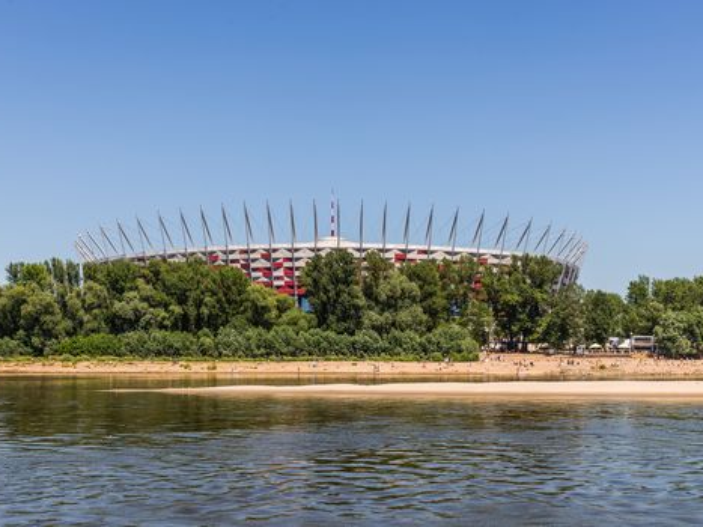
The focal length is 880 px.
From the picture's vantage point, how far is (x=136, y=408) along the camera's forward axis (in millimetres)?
58636

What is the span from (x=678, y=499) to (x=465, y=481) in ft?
22.5

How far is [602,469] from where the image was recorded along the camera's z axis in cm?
3290

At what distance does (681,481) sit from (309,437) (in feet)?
59.5

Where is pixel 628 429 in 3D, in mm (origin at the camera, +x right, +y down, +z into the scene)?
(14413, 8662, 45861)

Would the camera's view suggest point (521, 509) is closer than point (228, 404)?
Yes

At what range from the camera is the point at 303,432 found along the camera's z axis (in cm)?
4447

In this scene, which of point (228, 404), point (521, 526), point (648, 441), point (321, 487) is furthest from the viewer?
point (228, 404)

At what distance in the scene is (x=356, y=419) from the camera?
51405 mm

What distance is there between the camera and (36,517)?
80.1 ft

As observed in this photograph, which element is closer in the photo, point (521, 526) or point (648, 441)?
point (521, 526)

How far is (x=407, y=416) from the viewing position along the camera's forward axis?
53.2 meters

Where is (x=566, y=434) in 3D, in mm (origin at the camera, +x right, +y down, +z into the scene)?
(10614, 8431, 43458)

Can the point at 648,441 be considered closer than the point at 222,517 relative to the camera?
No

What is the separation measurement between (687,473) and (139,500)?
760 inches

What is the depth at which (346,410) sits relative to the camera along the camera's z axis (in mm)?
57405

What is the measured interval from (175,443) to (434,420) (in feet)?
54.0

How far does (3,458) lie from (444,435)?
20116 millimetres

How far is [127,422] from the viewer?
164 feet

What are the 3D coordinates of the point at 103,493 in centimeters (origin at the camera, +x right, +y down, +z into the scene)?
(-790, 730, 2804)

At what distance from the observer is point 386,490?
28560 millimetres

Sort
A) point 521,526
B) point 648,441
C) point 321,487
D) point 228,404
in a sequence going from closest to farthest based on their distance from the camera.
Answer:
1. point 521,526
2. point 321,487
3. point 648,441
4. point 228,404

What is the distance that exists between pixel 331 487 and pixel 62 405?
37.3 meters
